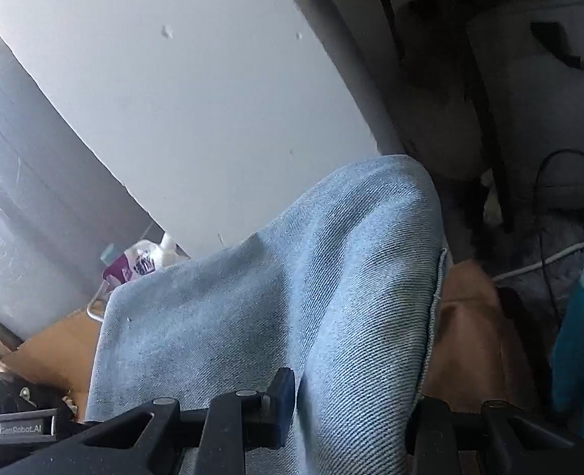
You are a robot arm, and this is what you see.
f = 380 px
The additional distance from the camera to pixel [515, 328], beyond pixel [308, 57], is 0.044 meters.
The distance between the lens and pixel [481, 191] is 0.553 meters.
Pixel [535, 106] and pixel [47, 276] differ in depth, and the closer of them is pixel [535, 106].
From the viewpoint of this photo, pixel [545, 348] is 0.303 meters away.
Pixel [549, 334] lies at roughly 0.324 meters from the camera.
